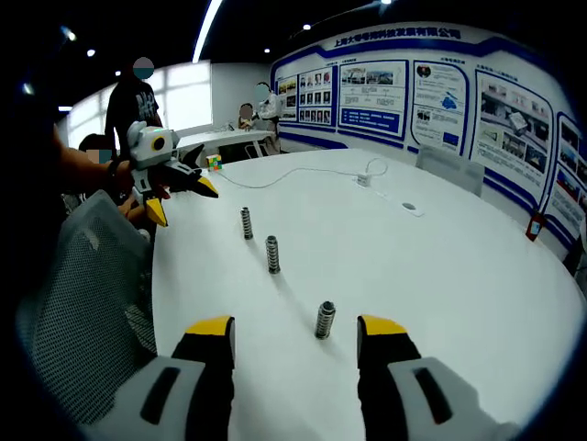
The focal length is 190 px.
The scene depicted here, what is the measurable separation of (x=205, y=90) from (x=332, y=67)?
2.738 m

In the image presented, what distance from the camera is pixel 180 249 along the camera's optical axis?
30.6 cm

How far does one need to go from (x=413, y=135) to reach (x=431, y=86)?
2.177 ft

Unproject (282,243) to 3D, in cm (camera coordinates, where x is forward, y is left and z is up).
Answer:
(32.7, 2.5, -2.9)

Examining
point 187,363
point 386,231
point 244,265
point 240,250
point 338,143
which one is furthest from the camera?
point 338,143

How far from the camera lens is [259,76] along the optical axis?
3.584m

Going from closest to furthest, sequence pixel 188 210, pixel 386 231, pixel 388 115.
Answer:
1. pixel 386 231
2. pixel 188 210
3. pixel 388 115

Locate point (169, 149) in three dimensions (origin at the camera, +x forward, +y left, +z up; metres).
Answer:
(0.248, 0.209, 0.127)

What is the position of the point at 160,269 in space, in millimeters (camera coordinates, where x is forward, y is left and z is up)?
(259, 227, -72)

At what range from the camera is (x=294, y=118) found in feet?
11.792

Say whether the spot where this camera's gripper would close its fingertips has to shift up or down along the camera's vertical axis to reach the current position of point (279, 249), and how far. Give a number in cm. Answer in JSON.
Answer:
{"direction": "up", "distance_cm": 2.4}

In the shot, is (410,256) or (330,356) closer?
(330,356)

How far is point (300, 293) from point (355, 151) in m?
1.092

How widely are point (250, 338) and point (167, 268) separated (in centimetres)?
19.0

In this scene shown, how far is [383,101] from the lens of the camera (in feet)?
6.091

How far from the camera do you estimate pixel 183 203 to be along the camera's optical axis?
1.542ft

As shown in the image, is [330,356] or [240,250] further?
[240,250]

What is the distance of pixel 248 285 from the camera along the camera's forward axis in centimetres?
24.9

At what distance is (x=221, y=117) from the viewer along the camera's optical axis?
11.989 ft

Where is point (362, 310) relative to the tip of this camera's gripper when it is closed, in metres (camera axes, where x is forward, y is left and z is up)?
(0.088, -0.077, -0.043)

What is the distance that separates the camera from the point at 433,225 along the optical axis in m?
0.385

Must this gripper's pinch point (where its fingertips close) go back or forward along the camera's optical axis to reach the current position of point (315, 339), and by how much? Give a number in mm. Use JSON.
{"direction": "forward", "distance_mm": 59}

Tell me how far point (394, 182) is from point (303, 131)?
3.388 metres

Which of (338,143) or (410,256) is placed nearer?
(410,256)

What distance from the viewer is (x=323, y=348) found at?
174 mm

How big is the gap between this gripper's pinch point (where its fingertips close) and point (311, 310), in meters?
0.101

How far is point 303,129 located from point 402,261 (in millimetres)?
3792
